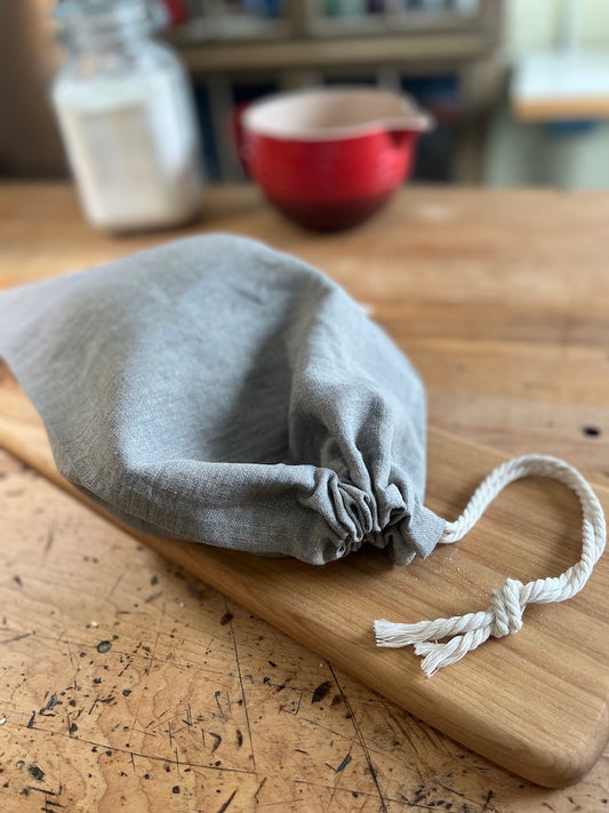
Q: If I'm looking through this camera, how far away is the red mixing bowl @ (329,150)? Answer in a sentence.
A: The red mixing bowl @ (329,150) is at a depth of 111.2 cm.
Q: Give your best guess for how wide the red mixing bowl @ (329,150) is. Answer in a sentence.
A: Measured across, the red mixing bowl @ (329,150) comes to 20.0 cm.
